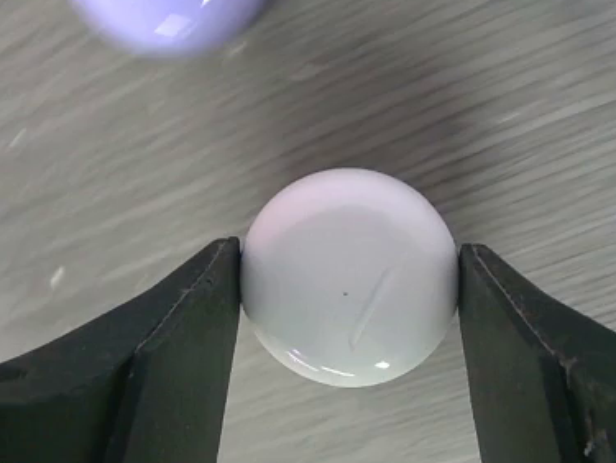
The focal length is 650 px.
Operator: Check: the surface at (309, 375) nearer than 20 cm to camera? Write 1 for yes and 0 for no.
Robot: 1
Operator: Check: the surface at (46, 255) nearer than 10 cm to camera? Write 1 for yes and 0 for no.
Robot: 0
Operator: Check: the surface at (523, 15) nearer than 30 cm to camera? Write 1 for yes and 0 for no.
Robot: 1
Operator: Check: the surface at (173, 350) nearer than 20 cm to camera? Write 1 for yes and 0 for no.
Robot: 1
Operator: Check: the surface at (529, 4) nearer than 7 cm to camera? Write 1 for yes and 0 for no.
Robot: 0
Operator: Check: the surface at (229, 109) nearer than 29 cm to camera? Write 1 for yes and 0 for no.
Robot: 1
